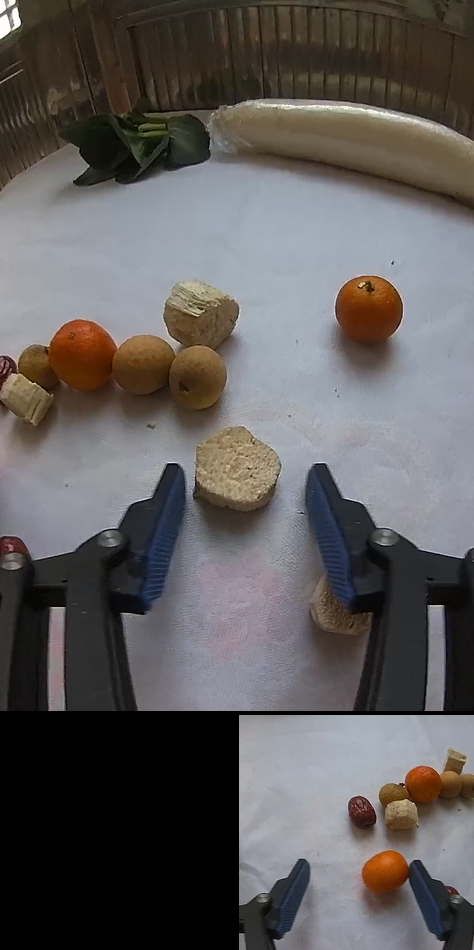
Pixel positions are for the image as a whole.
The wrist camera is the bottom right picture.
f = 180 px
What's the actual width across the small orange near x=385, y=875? 3.1 cm.
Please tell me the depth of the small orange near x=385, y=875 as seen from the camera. 10.7 cm.
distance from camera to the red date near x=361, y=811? 14.0 cm.
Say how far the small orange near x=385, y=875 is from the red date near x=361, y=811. 5.4 cm.
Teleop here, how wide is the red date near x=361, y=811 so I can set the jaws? 2.0 cm.
